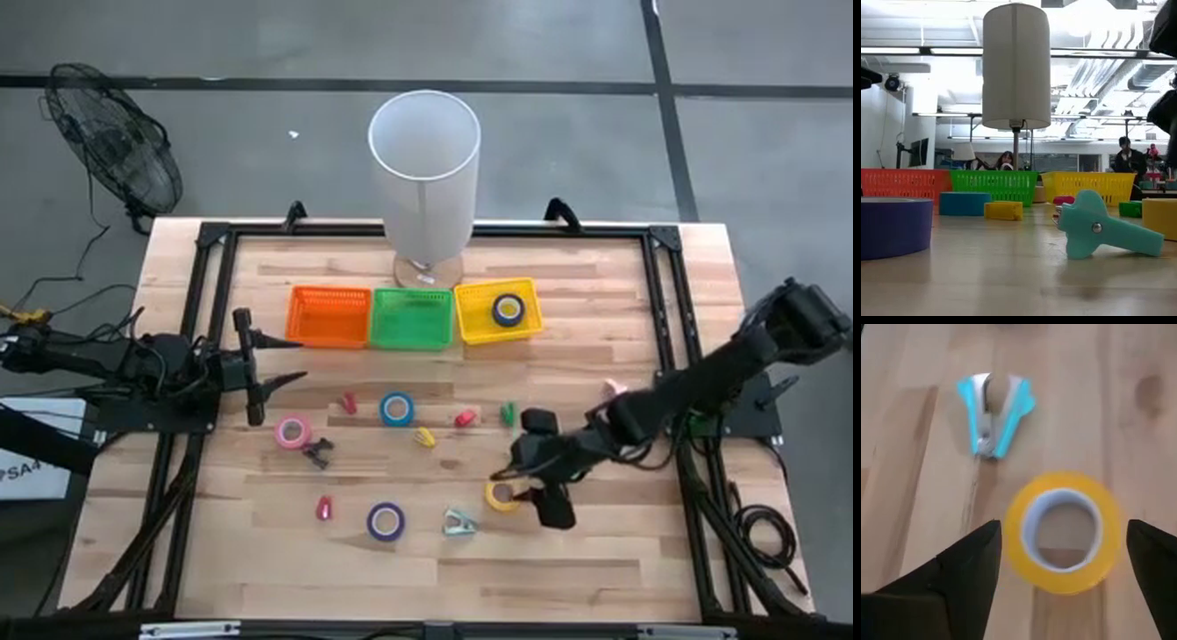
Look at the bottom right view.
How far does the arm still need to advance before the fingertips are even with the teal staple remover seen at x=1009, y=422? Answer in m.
about 0.09 m
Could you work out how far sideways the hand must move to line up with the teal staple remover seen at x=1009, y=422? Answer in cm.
left 3 cm
